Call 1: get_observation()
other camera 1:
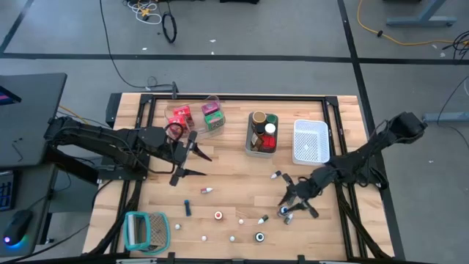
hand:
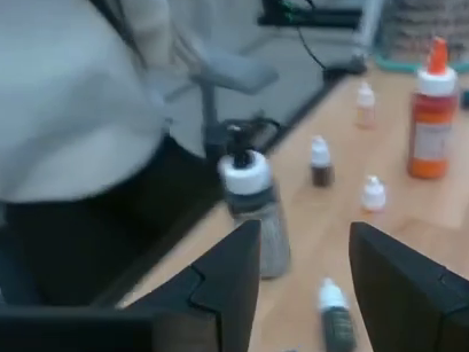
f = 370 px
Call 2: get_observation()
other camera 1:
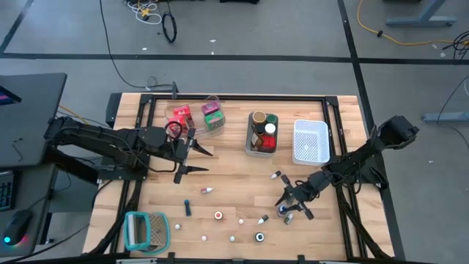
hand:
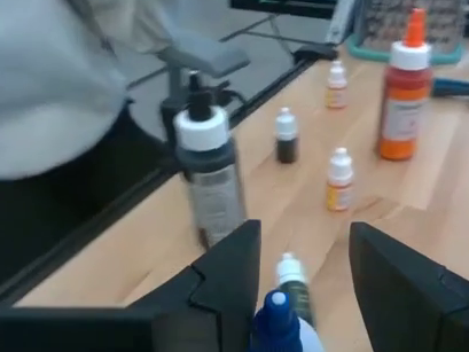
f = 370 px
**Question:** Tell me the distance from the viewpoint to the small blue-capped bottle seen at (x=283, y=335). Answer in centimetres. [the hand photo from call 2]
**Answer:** 8.8 centimeters

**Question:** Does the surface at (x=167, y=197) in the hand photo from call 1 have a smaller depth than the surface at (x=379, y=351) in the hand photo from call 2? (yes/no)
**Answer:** no

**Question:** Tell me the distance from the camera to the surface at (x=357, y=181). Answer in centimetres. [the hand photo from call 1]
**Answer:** 33.4 centimeters

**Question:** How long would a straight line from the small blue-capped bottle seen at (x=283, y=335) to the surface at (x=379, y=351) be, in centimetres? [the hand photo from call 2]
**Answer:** 2.2 centimeters

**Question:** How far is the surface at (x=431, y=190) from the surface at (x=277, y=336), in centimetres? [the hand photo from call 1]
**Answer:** 18.3 centimeters

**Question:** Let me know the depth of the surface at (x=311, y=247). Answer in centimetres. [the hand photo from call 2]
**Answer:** 24.5 centimeters

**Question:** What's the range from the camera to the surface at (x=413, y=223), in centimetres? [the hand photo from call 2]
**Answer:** 25.0 centimeters

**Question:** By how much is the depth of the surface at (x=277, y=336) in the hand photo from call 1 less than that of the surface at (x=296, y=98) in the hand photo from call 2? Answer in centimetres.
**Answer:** 18.2 centimeters

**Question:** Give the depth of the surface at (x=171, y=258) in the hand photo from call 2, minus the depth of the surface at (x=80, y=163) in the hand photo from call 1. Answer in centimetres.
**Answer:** -42.4 centimeters

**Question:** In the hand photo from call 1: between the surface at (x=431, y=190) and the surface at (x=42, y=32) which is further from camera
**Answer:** the surface at (x=42, y=32)

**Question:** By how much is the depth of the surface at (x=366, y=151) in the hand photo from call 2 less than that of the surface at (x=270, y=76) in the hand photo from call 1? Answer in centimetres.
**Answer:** 38.2 centimeters

